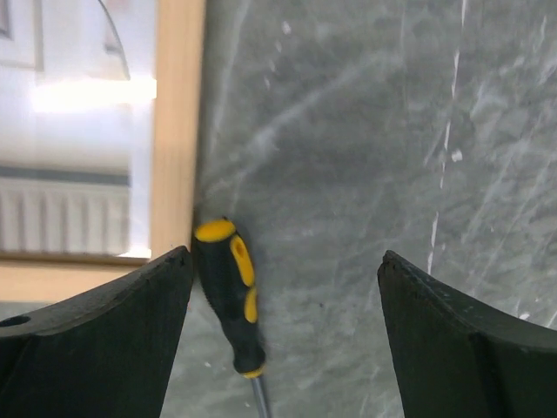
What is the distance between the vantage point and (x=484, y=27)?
0.686ft

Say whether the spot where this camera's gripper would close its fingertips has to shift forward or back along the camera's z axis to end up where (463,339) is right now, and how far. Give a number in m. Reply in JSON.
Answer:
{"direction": "back", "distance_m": 0.079}

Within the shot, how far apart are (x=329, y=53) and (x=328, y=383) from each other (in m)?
0.218

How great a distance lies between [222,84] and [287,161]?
0.055m

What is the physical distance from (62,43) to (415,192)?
206 millimetres

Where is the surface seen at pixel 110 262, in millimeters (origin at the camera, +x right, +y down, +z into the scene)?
(-93, 30, 214)

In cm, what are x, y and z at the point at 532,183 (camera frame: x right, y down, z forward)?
(17.0, -1.7, 24.1)

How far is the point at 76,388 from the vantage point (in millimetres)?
74

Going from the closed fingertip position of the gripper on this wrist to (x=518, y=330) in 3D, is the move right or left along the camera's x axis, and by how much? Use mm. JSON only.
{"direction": "right", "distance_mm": 43}

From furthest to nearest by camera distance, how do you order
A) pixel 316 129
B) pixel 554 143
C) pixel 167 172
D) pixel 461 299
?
1. pixel 554 143
2. pixel 316 129
3. pixel 167 172
4. pixel 461 299

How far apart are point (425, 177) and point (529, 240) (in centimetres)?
9.8

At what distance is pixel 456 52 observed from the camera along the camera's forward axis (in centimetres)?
21.1

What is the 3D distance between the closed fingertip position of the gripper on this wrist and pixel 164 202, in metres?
0.081

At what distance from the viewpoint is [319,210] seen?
8.97 inches

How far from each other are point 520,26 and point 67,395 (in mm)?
270

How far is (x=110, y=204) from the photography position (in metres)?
0.206

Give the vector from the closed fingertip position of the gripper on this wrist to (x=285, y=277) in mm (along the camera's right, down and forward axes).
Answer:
(1, 25, 88)

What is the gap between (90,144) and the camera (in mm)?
196

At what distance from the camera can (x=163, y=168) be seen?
0.192 metres

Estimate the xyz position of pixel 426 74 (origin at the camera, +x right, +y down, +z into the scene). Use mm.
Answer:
(86, -78, 213)

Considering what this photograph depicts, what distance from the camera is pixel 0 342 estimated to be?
0.186 feet

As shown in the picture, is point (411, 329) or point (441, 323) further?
point (411, 329)

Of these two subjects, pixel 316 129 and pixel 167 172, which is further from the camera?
pixel 316 129

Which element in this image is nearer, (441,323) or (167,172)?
(441,323)

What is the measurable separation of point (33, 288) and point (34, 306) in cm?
2.8

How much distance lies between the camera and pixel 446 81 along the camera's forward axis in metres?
0.215

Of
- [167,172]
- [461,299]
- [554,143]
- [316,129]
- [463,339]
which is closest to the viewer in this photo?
[463,339]
